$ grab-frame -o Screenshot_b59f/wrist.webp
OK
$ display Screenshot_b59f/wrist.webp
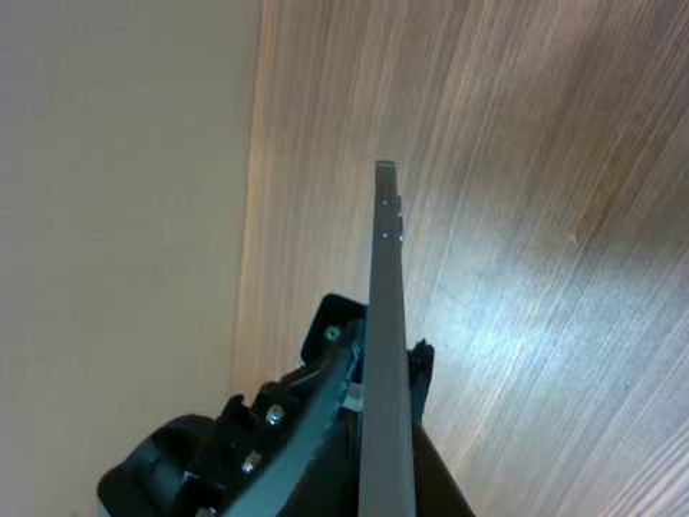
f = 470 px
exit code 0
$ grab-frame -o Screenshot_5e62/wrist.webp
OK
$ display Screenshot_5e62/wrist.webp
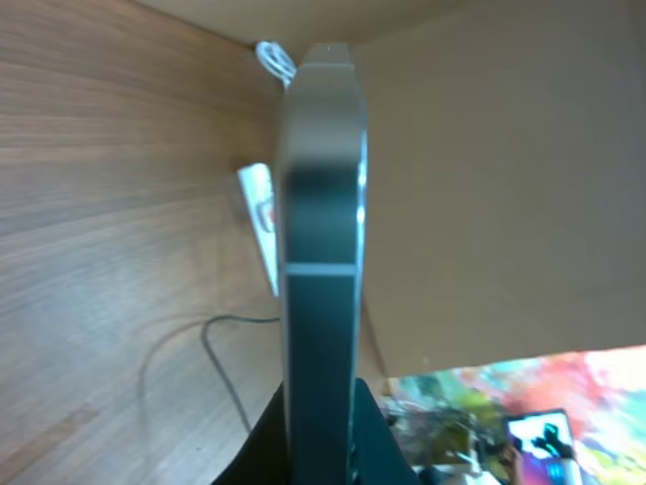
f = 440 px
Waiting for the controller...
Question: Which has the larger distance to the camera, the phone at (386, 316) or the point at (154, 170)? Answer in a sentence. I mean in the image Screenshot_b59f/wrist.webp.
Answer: The point at (154, 170) lies farther out.

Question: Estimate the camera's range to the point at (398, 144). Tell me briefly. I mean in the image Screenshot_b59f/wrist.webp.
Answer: Close to 43.4cm.

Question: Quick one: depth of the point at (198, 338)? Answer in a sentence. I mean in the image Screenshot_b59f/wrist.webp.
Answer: Its depth is about 68.5cm.

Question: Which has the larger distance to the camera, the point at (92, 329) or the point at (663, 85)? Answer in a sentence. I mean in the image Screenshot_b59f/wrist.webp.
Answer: I'd go with the point at (92, 329).

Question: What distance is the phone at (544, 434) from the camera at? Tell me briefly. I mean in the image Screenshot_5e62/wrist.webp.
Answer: Depth: 219.3cm.

